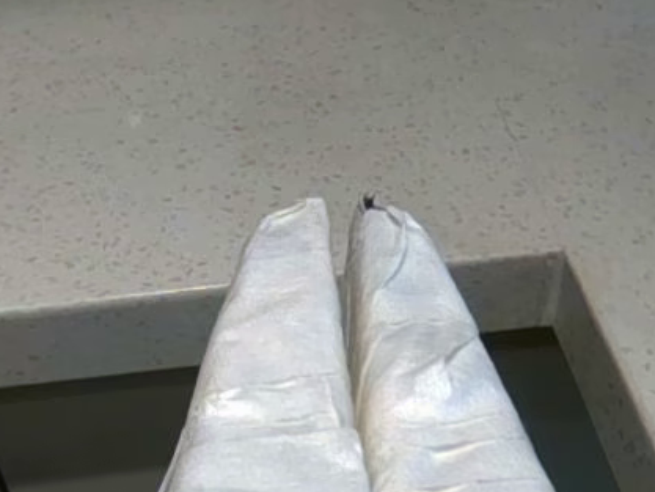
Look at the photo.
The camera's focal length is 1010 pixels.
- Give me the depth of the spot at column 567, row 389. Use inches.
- 14.2 inches
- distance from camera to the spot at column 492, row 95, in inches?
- 16.3 inches
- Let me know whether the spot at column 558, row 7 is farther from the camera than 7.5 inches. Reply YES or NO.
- YES
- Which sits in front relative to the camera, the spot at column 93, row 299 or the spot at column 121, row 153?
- the spot at column 93, row 299
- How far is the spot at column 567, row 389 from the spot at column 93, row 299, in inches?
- 6.6 inches
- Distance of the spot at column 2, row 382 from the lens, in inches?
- 13.6 inches
